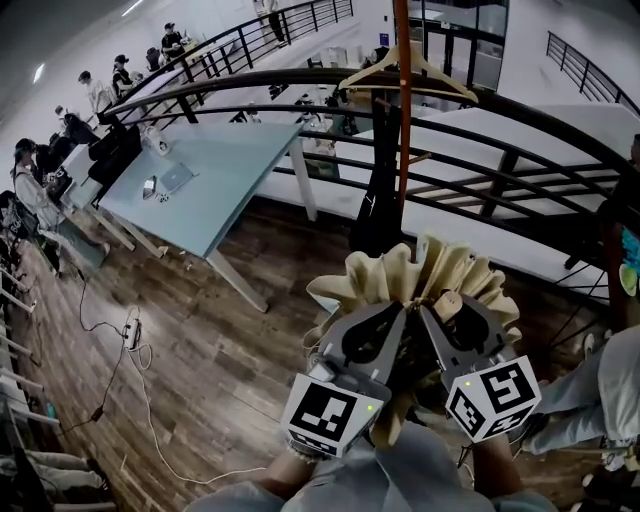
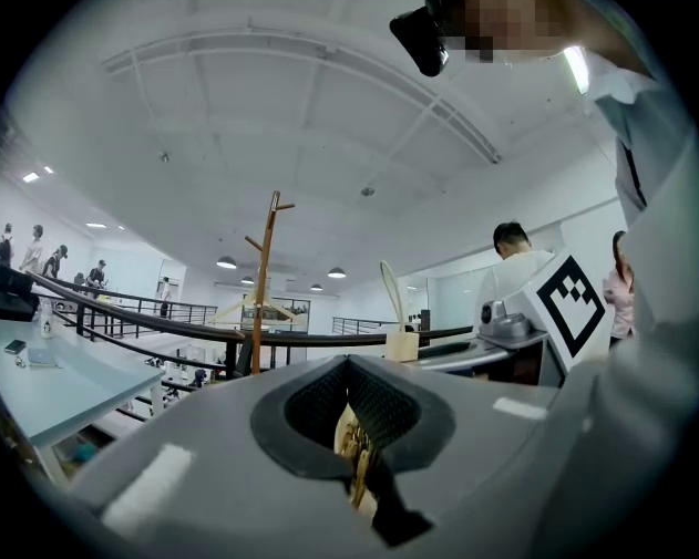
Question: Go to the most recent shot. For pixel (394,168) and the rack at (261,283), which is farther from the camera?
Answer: Pixel (394,168)

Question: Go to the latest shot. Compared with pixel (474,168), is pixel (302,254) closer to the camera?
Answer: No

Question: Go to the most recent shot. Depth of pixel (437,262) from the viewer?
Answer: 3.1m

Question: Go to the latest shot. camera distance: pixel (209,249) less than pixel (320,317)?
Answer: Yes

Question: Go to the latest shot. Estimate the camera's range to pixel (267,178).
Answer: 2.7m

